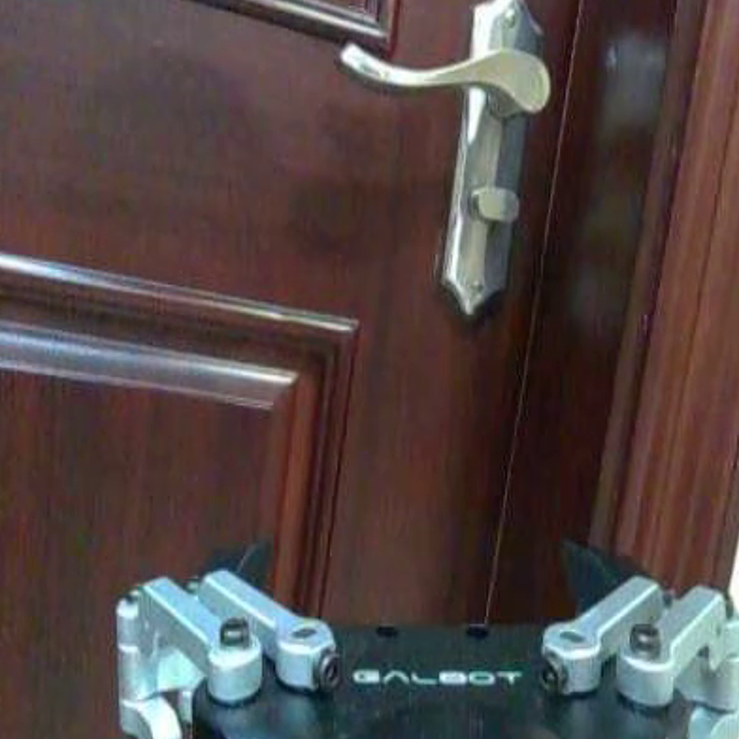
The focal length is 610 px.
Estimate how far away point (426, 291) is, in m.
0.402
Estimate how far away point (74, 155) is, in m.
0.354
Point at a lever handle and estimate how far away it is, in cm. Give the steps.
Position in the image: (515, 80)
Edge pixels: (356, 78), (548, 85)
Apparent size = sqrt((548 - 356)^2 + (85 - 78)^2) = 192 px
Actual size ≈ 11.2 cm
Depth = focal length * actual size / apparent size = 610 * 11.2 / 192 = 35.6 cm
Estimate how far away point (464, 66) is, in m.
0.335
